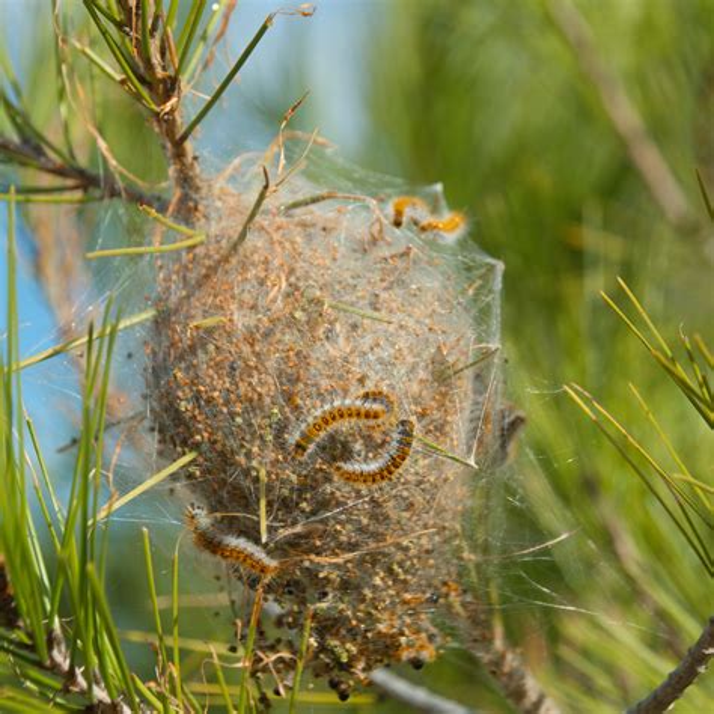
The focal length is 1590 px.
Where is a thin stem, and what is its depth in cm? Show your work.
Location: (226, 79)
Edge pixels: (181, 142), (274, 15)
Apparent span = sqrt((274 - 181)^2 + (142 - 15)^2) = 157 px
Physical span: about 3.9 cm
Depth = focal length * physical span / apparent span = 1590 * 3.9 / 157 = 39.5 cm
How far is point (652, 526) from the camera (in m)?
0.551
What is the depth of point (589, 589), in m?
0.563
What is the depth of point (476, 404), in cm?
45.2
